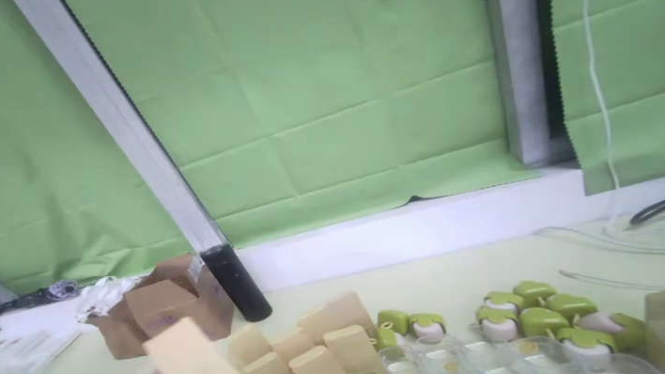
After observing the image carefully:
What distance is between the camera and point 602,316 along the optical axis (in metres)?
0.380

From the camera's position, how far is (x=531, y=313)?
1.355ft

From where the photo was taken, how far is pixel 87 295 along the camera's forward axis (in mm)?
523

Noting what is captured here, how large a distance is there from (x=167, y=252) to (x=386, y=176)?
636mm

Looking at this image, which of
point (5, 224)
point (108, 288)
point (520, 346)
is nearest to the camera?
point (520, 346)

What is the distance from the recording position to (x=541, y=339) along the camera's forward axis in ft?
1.250

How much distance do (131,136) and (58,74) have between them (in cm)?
20.6

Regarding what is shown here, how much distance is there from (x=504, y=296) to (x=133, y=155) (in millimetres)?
767

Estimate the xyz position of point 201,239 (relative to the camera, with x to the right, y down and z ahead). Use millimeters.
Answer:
(-324, 166, 688)

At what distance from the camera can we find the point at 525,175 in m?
0.771

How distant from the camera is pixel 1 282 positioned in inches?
28.28

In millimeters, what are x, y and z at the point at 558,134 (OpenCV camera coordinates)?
(428, -120, 750)

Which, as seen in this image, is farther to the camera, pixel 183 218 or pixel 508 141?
pixel 508 141

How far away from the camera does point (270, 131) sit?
68.5 centimetres

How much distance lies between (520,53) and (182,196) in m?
0.724

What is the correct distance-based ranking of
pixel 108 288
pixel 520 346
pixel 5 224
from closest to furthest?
1. pixel 520 346
2. pixel 108 288
3. pixel 5 224

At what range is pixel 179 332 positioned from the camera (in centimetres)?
22.3

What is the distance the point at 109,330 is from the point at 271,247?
416 millimetres

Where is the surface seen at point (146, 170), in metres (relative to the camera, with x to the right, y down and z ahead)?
(-0.421, -0.059, 0.641)

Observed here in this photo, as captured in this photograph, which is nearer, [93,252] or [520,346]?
[520,346]

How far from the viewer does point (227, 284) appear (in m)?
0.536

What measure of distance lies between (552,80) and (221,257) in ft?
2.385

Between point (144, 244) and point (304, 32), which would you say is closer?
point (304, 32)
